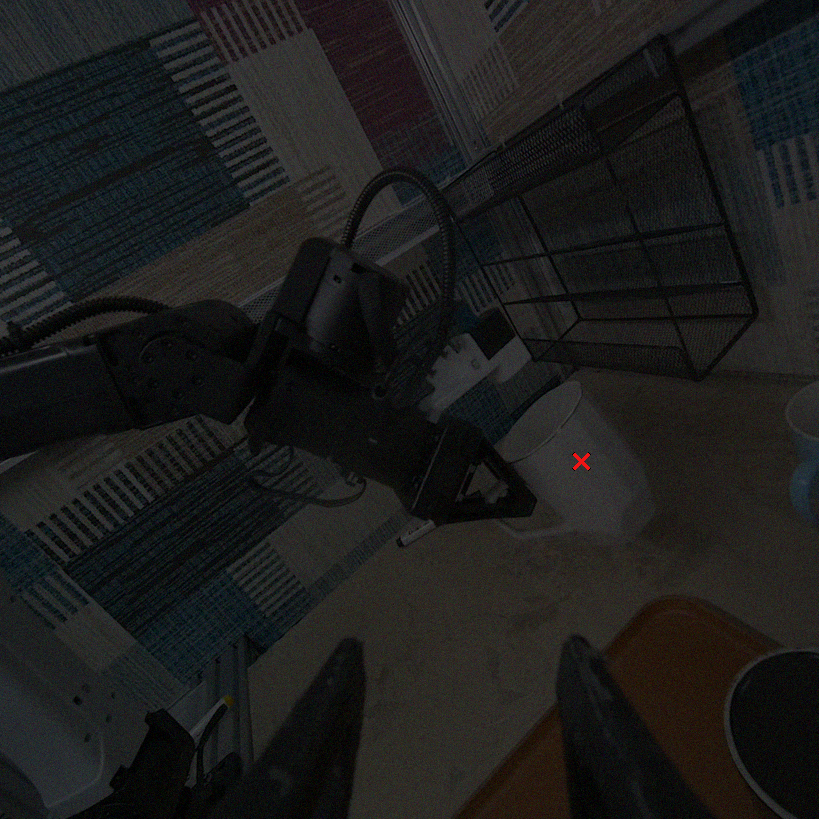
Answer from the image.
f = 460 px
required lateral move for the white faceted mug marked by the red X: right
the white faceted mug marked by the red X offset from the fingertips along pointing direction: 216 millimeters
